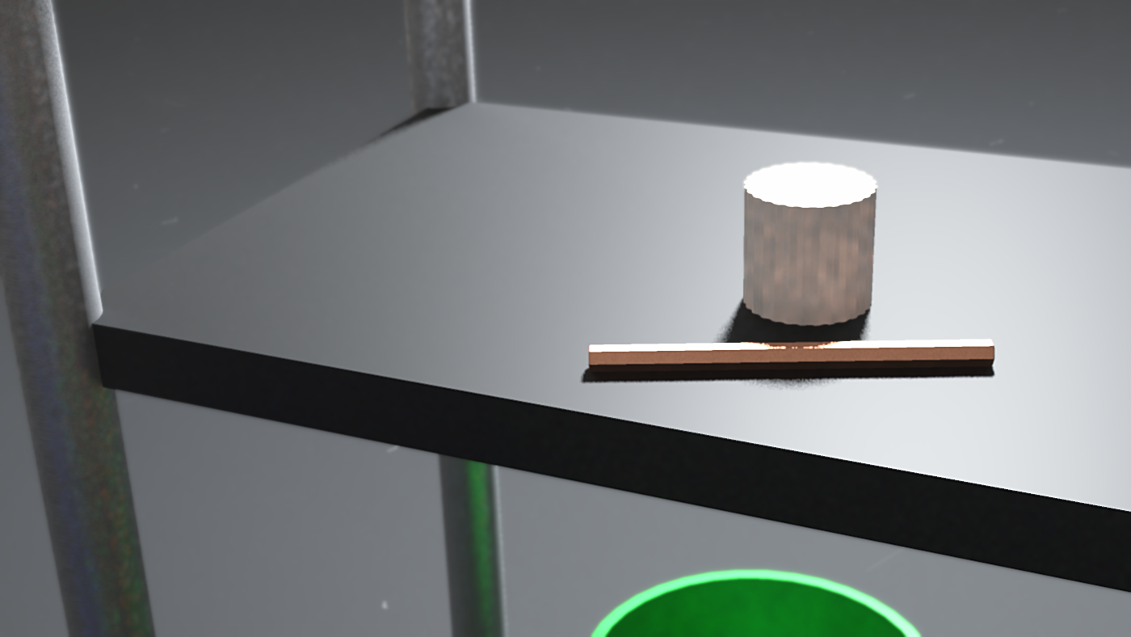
Q1. Any idea how far the point at (750, 632) is from the cap at pixel (809, 243)?
1. 39.1 cm 2. 18.5 cm 3. 26.9 cm 4. 56.8 cm
A1. 2

Q2. Is the point at (392, 417) in excess of 20 cm from the lens?
1. Yes 2. No
A2. 1

Q3. So which is further, the point at (453, 516) or the point at (409, 397)?
1. the point at (409, 397) 2. the point at (453, 516)
A3. 2

Q4. Tell me the distance between the point at (1050, 523) and the point at (392, 417).
1. 12.3 cm 2. 23.8 cm
A4. 1

Q5. Which object lies further away from the lens, the point at (878, 466) or the cap at pixel (809, 243)?
1. the cap at pixel (809, 243) 2. the point at (878, 466)
A5. 1

Q6. Estimate the distance from the camera to the point at (750, 632).
1. 78.2 cm 2. 47.2 cm
A6. 2

Q7. i need the depth for the point at (46, 371)
1. 33.9 cm 2. 23.8 cm 3. 48.1 cm
A7. 1

